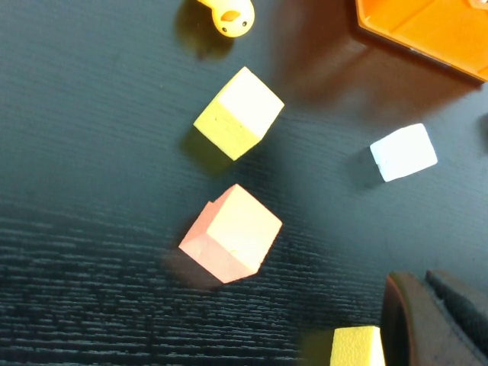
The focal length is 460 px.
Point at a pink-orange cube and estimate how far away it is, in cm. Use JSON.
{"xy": [231, 236], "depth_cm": 25.2}
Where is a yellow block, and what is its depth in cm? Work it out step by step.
Location: (239, 116)
Endpoints: (215, 143), (266, 86)
Span in pixels = sqrt((266 - 215)^2 + (143 - 86)^2) = 76 px
Physical span ≈ 5.0 cm
Distance = focal length * physical span / span in pixels = 460 * 5.0 / 76 = 30.3 cm
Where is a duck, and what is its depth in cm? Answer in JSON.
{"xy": [232, 15], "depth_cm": 32.8}
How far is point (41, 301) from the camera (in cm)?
22.8
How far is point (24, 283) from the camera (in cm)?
22.7
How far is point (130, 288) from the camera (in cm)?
25.2
